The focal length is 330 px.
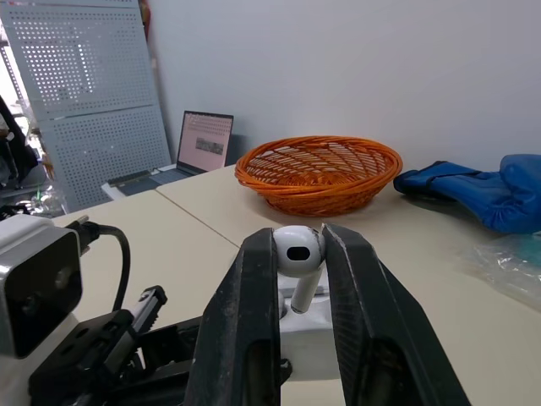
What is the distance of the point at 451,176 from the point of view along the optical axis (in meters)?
0.502

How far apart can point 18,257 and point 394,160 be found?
0.535 m

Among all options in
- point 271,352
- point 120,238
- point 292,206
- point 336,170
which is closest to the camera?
point 271,352

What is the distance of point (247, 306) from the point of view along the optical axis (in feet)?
0.212

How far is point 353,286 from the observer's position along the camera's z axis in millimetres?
69

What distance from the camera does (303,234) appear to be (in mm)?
98

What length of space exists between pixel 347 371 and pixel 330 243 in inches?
1.32

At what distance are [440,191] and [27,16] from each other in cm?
149.1

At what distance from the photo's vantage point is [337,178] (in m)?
0.666

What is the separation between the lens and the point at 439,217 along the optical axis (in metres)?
0.528

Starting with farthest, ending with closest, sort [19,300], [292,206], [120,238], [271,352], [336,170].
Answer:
1. [336,170]
2. [292,206]
3. [120,238]
4. [19,300]
5. [271,352]

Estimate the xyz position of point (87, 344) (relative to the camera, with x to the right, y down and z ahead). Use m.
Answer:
(-0.082, 0.063, 0.144)

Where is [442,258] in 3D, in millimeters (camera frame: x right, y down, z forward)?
(222, 71, 425)

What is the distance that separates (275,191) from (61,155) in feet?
4.043

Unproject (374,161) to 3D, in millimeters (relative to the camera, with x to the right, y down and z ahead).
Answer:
(199, -82, 642)

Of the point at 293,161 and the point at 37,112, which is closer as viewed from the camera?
the point at 293,161

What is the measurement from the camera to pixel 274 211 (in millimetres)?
571

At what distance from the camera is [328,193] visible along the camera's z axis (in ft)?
1.564

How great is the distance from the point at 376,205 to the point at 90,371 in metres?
0.508

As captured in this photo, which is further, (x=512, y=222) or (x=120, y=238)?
(x=512, y=222)

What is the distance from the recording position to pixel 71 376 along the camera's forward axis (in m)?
0.132

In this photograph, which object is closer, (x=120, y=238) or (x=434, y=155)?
(x=120, y=238)

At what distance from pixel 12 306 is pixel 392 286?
0.447 ft
